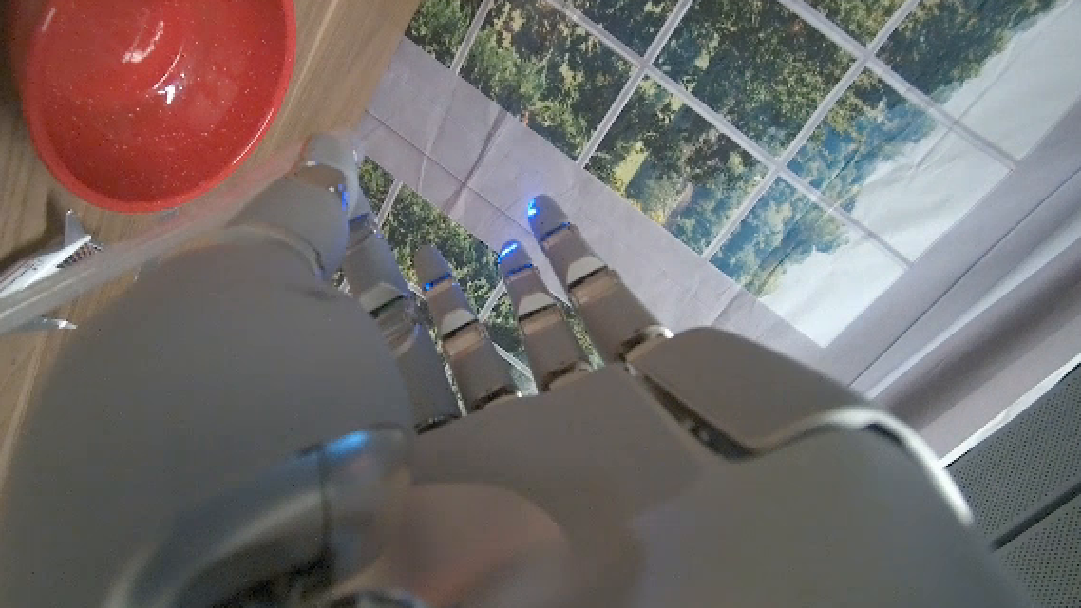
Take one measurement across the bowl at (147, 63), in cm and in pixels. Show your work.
True size ≈ 15.4 cm
Edges: (16, 81), (287, 81)
Size in the image = 287 - 16 = 271 px
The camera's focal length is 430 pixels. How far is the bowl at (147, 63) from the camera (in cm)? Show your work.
Distance from the camera = focal length * true size / size in the image = 430 * 15.4 / 271 = 24.4 cm
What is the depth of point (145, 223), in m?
0.339
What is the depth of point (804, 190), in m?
0.511
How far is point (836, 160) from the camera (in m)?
0.498
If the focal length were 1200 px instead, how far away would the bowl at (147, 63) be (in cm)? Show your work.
Distance from the camera = focal length * true size / size in the image = 1200 * 15.4 / 271 = 68.2 cm
